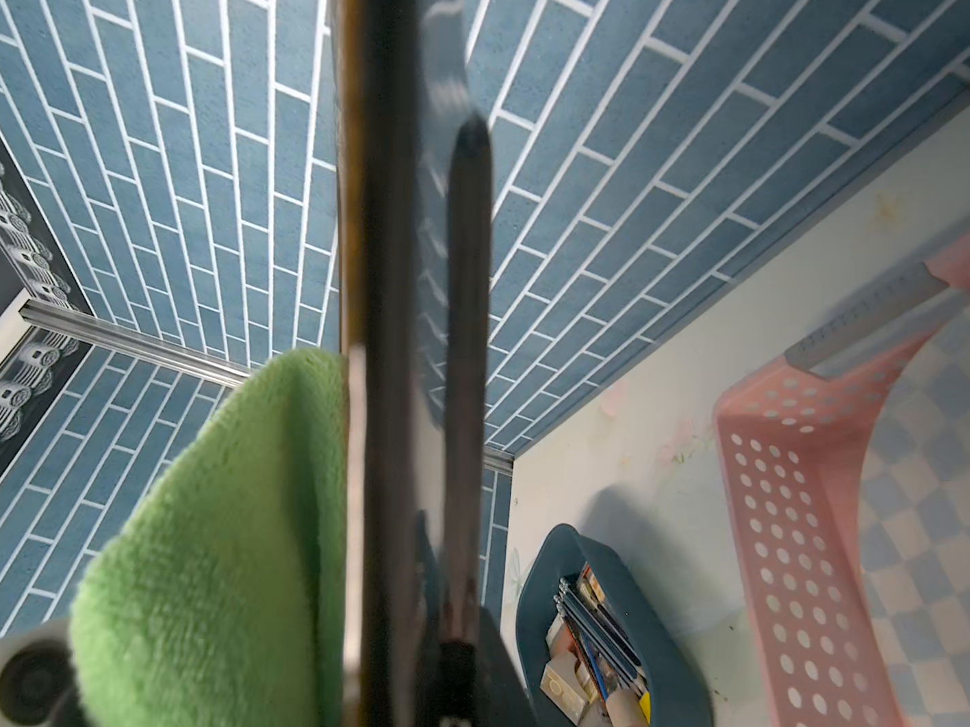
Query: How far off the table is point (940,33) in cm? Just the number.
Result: 4.6
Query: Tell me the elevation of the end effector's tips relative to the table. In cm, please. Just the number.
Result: 32.4
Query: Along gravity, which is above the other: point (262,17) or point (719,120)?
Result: point (262,17)
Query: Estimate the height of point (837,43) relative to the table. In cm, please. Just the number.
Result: 9.7
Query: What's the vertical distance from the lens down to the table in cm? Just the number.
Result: 35.3
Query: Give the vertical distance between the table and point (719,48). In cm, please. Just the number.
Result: 16.6
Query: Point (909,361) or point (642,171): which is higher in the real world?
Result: point (642,171)
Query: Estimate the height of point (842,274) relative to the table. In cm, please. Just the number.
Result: 0.0
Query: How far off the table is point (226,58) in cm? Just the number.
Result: 54.8
